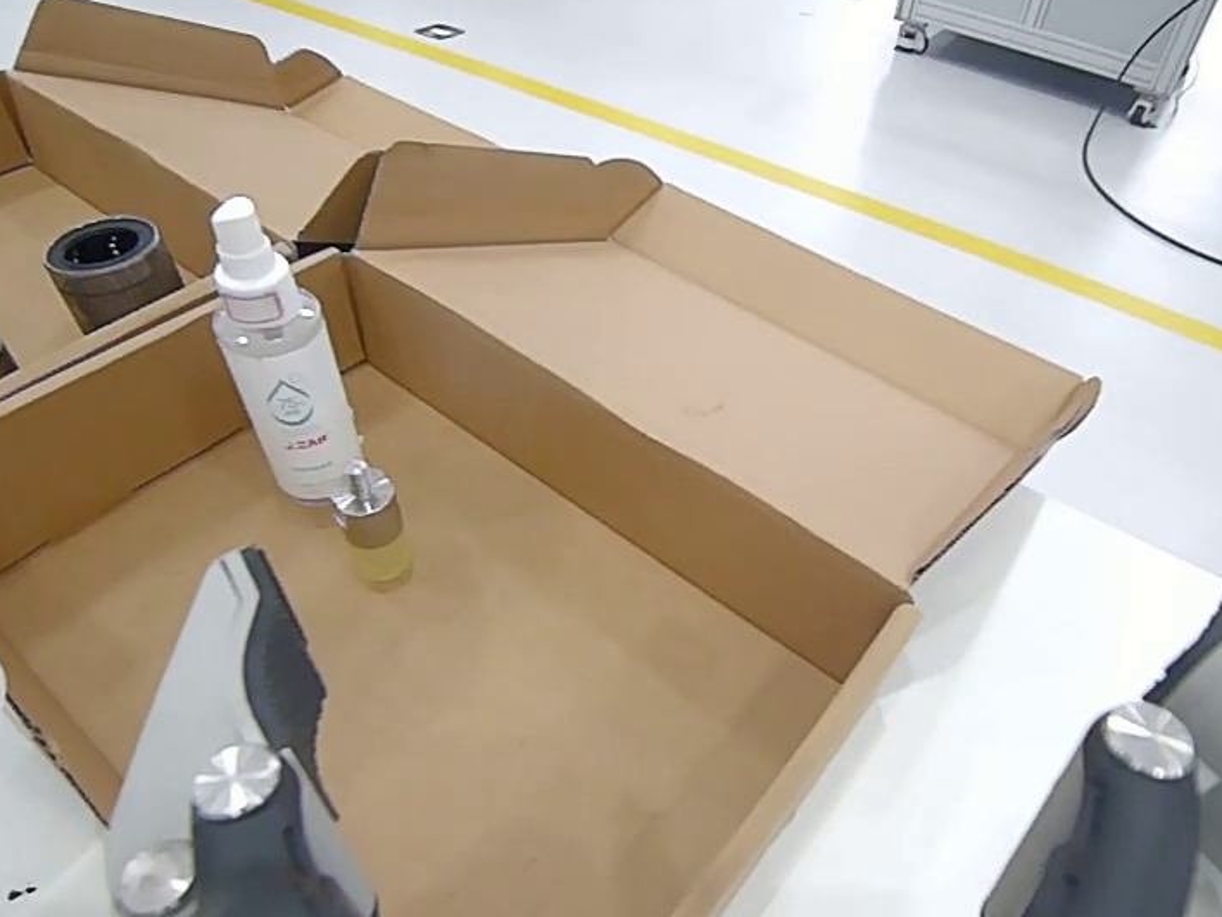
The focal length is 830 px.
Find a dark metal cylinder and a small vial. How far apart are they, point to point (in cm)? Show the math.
Dark metal cylinder: at (109, 266), depth ≈ 37.1 cm
Small vial: at (370, 513), depth ≈ 33.1 cm
Gap in the image plane ≈ 18.1 cm
Depth gap = 37.1 − 33.1 = 4.0 cm
Distance = √(gap in the image plane² + depth gap²) = √(18.1² + 4.0²) = 18.5 cm
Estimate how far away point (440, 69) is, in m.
2.22
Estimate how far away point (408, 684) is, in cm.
33.0
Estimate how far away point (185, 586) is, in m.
0.35
